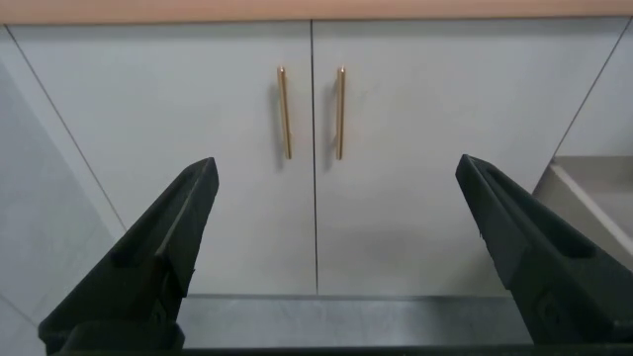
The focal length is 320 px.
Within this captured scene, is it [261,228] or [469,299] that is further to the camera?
[469,299]

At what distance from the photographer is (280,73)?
41.8 cm

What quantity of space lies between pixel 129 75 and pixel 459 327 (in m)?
0.98

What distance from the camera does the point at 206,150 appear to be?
1.735 feet

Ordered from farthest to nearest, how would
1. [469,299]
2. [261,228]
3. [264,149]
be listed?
1. [469,299]
2. [261,228]
3. [264,149]

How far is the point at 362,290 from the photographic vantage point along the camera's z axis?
0.84 m

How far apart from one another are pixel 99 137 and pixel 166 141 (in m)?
0.11

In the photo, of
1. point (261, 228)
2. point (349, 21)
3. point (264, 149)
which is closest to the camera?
point (349, 21)

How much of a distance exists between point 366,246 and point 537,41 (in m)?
0.48

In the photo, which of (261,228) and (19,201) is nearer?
(19,201)

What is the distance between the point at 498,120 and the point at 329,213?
333 millimetres

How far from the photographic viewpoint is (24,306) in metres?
0.47

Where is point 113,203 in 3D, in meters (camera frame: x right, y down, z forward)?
(-0.389, 0.041, 0.610)

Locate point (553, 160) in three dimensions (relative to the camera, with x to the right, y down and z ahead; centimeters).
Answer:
(41.5, -3.7, 54.9)

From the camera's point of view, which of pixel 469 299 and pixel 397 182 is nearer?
pixel 397 182

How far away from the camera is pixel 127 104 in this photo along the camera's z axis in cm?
47.2

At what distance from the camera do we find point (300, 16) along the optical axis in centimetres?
38.4

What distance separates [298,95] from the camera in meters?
0.46

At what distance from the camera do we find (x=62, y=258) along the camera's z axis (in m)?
0.55

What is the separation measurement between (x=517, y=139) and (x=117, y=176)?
0.69 metres

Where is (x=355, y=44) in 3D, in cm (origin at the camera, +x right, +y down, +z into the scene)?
(5.3, -17.9, 41.6)

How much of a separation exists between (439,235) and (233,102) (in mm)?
500

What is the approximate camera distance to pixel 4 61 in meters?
0.43
